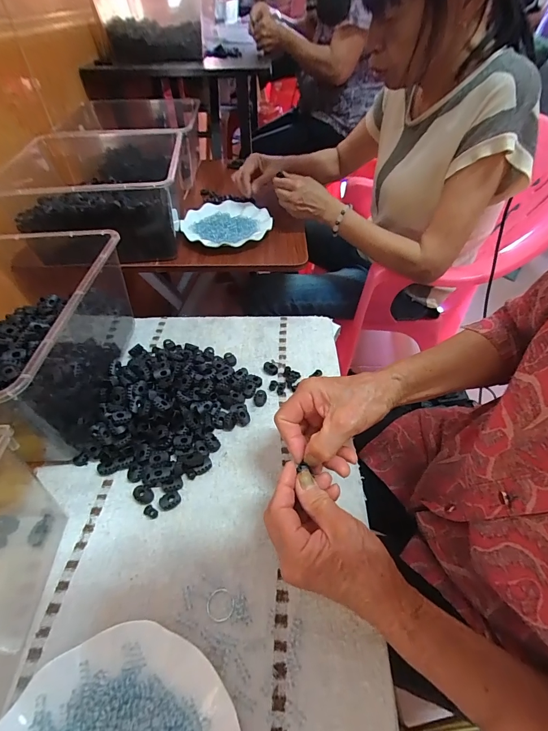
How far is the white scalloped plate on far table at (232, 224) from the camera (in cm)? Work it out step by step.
Opposite edges: (179, 225), (273, 223)
Actual size: about 19.4 cm
Size in the image = sqrt((273 - 179)^2 + (225 - 223)^2) = 94 px
Focal length: about 340 px
Depth = focal length * actual size / size in the image = 340 * 19.4 / 94 = 70.2 cm
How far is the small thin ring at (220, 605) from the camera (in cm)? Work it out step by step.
Opposite edges: (220, 587), (220, 623)
Actual size: about 3.2 cm
Size in the image = 623 - 587 = 36 px
Depth = focal length * actual size / size in the image = 340 * 3.2 / 36 = 30.2 cm
